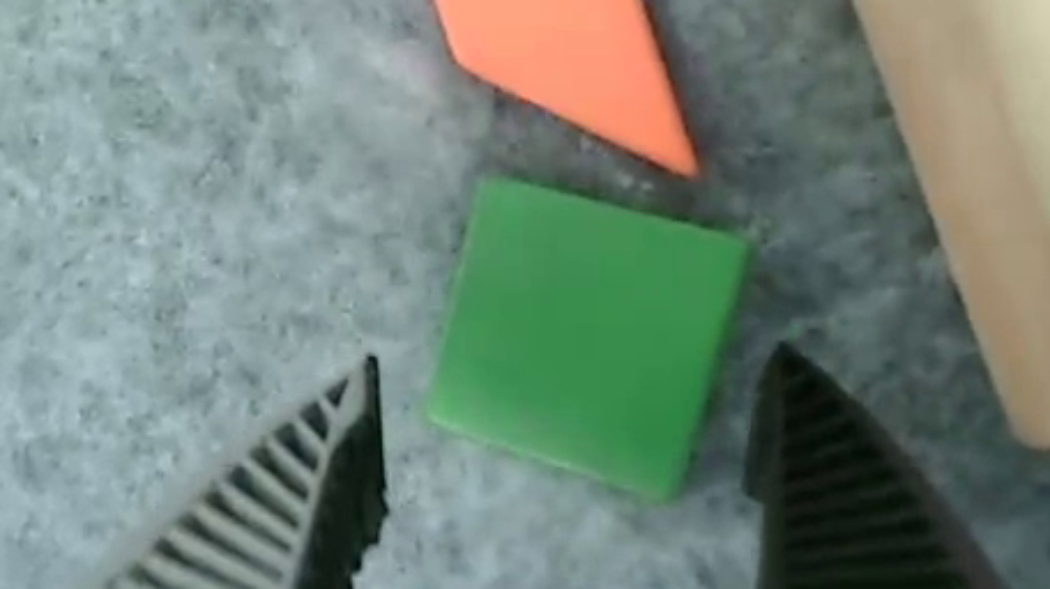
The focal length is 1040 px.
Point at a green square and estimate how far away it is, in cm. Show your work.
Pixel: (590, 314)
Edge pixels: (452, 306), (713, 371)
Apparent size = sqrt((713 - 452)^2 + (371 - 306)^2) = 269 px
True size: about 3.5 cm
Distance = focal length * true size / apparent size = 1040 * 3.5 / 269 = 13.5 cm
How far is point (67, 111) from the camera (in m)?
0.161
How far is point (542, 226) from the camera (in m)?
0.135
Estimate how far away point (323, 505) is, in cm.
9.9
